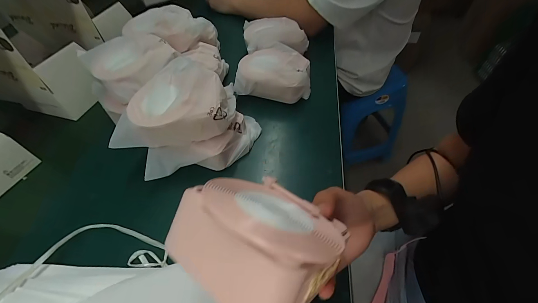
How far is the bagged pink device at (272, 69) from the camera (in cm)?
50.4
